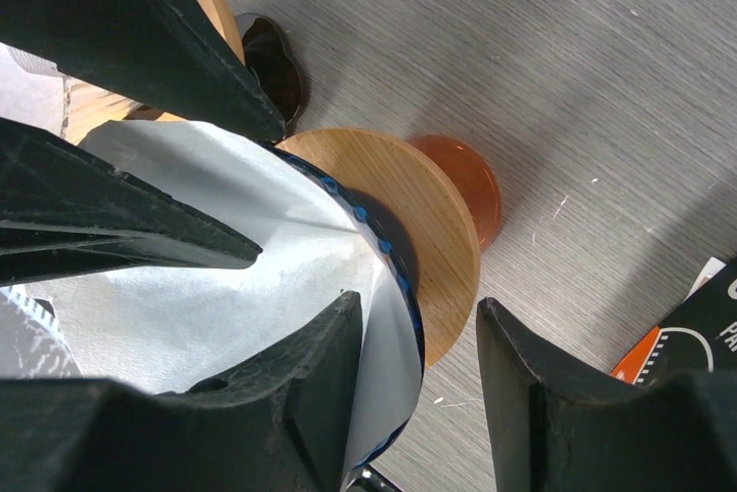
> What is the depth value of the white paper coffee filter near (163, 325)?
13.6 centimetres
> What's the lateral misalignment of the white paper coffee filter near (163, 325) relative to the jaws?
7.9 centimetres left
